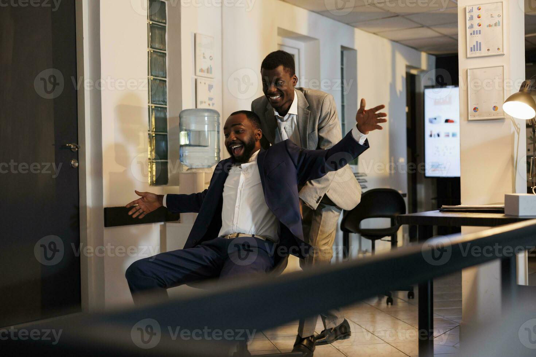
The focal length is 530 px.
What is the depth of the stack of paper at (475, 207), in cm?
250.2
